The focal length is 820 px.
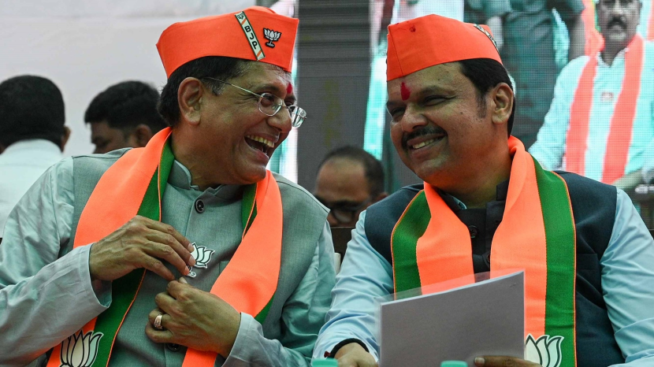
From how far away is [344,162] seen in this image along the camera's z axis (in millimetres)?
4527

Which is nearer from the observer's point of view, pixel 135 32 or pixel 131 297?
pixel 131 297

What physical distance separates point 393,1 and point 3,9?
7.17ft

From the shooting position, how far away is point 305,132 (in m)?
4.45

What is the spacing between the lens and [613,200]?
8.27 ft

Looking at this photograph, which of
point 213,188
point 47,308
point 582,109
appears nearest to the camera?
point 47,308

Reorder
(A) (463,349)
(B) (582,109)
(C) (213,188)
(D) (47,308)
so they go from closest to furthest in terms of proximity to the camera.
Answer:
(A) (463,349) → (D) (47,308) → (C) (213,188) → (B) (582,109)

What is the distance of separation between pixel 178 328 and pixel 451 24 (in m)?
1.35

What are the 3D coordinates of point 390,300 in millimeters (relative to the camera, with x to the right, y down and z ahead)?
(151, 279, 1951)

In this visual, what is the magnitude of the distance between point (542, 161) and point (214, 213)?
2.12 meters

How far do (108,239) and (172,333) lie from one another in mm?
348

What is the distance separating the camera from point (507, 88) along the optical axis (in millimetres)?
2750

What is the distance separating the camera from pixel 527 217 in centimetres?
252

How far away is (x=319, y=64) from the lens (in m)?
4.46

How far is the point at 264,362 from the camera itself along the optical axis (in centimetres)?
246

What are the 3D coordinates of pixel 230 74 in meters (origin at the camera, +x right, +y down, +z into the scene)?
(-0.34, -0.38, 2.85)

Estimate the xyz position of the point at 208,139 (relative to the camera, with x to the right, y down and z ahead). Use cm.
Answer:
(-41, -15, 280)

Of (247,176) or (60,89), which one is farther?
(60,89)

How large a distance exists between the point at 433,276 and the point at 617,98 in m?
2.18

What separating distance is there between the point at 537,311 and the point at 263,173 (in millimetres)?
1025

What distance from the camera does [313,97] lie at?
447 cm

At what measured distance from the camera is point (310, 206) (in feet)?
9.54

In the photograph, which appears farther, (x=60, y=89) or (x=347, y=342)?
(x=60, y=89)
